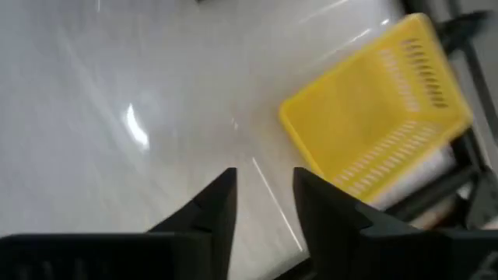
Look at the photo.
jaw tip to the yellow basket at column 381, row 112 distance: 23.1 centimeters
